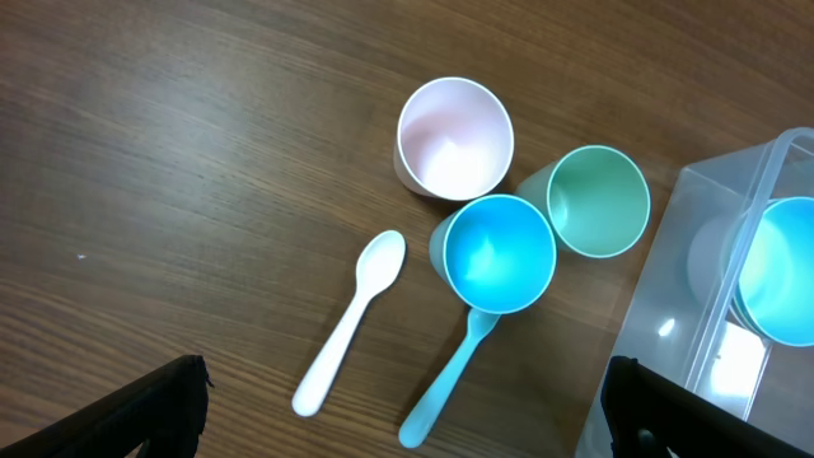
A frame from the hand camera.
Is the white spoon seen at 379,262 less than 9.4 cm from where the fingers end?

no

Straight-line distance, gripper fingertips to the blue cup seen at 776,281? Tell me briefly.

44 cm.

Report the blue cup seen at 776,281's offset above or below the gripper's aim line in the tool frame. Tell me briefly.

The gripper should go 14 cm down.

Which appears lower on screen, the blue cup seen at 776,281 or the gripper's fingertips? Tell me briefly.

In the image, the gripper's fingertips appear lower than the blue cup seen at 776,281.

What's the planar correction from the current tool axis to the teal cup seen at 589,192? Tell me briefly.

Go 15 cm to the right and 5 cm down.

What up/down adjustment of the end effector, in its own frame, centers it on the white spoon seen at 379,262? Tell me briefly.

Move the gripper 9 cm down.

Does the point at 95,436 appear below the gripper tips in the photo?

Yes.

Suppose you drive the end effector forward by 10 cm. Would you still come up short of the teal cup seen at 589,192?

yes

